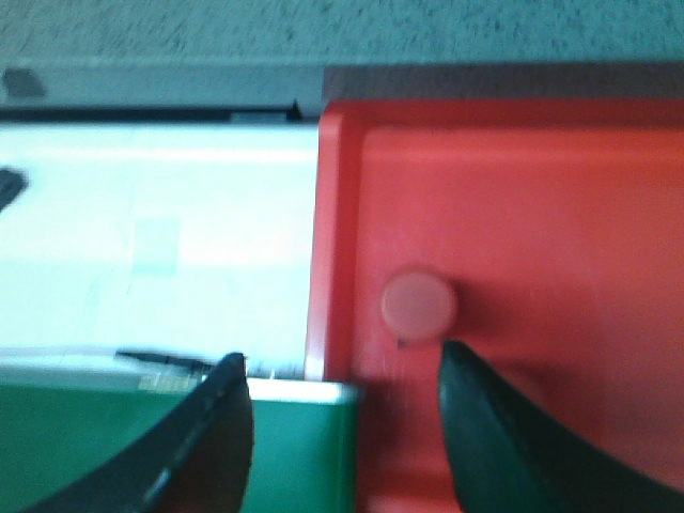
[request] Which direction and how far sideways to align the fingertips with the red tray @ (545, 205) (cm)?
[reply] 12.1 cm to the right
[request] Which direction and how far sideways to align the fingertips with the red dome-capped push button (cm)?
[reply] 3.4 cm to the right
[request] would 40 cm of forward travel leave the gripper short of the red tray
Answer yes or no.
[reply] no
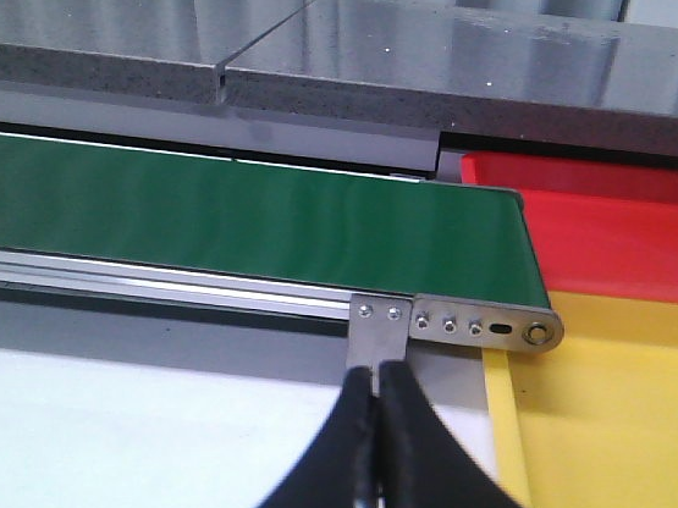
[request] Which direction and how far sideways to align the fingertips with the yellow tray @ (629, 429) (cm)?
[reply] 14.0 cm to the right
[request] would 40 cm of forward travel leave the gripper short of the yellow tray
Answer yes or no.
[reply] no
